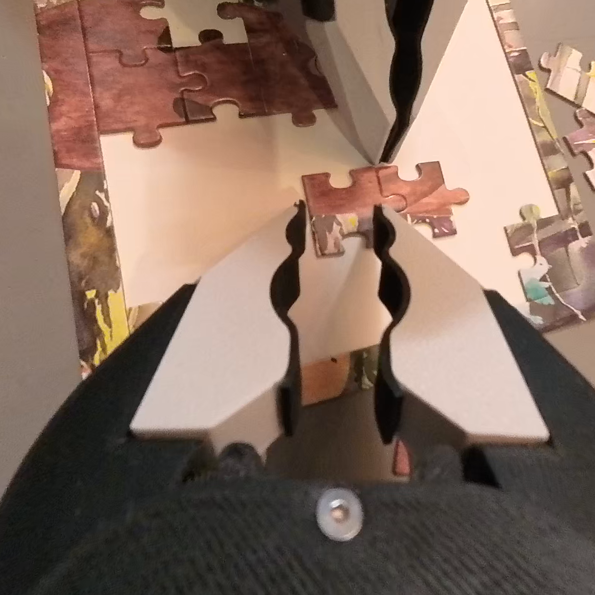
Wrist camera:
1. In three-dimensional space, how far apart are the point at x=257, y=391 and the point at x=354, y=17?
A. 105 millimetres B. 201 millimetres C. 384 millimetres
A
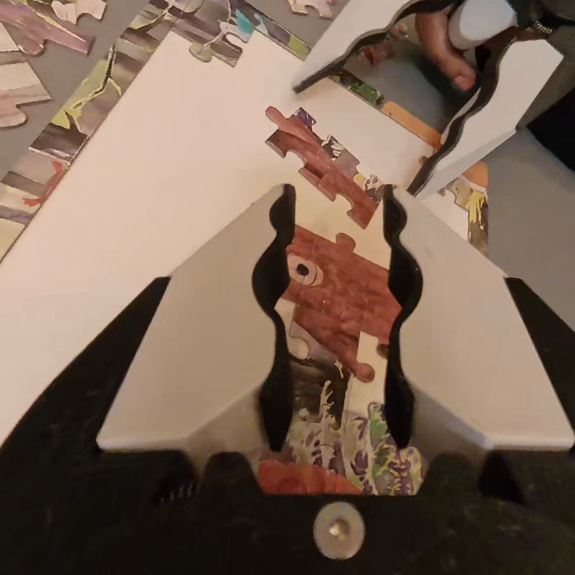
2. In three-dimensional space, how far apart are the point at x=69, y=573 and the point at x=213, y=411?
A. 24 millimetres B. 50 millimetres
A
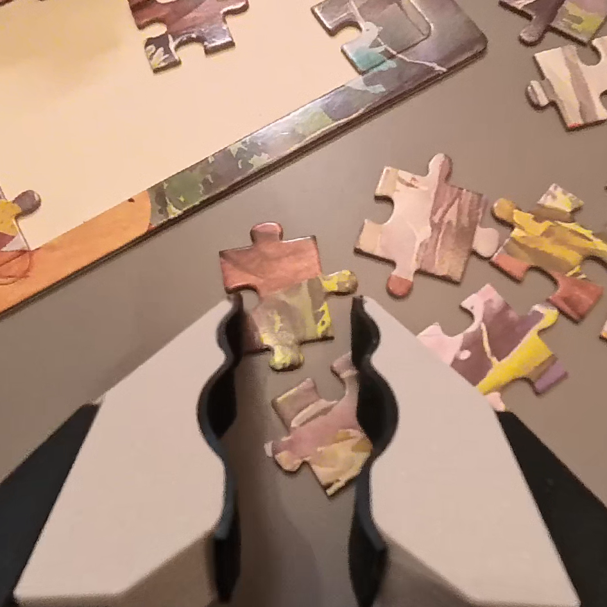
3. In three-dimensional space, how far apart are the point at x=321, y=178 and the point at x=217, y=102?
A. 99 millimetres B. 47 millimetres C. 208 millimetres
B
